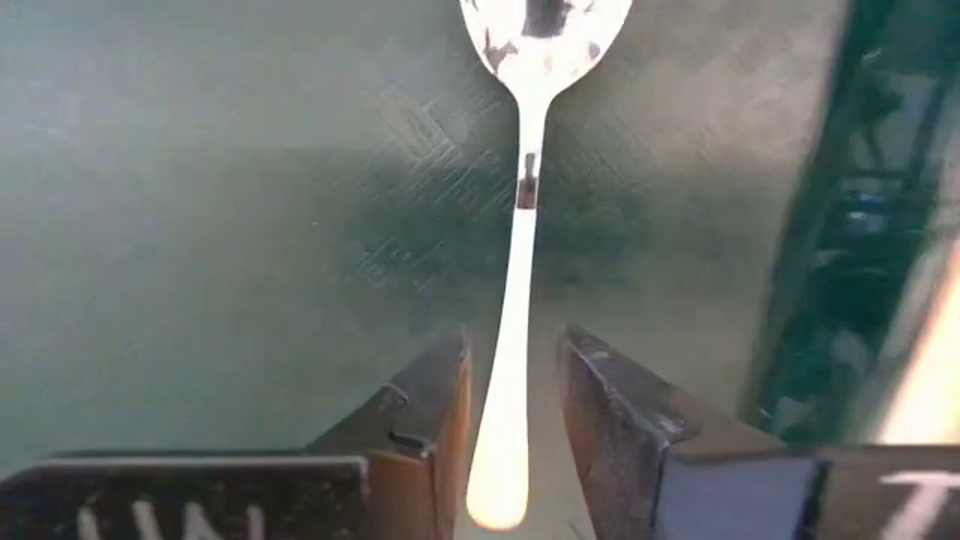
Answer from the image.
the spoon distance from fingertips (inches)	2.7
